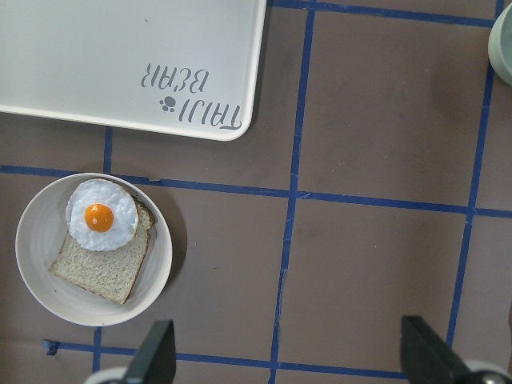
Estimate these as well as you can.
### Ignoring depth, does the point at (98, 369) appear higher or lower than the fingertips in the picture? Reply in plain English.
The point at (98, 369) is lower in the picture.

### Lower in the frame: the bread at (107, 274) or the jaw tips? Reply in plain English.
In the frame, the jaw tips appear lower than the bread at (107, 274).

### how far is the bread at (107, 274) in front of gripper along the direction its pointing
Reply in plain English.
About 31.4 cm along the axis.

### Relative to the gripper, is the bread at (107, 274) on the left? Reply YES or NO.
YES.

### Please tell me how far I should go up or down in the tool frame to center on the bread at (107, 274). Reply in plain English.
Move 7.7 cm down.

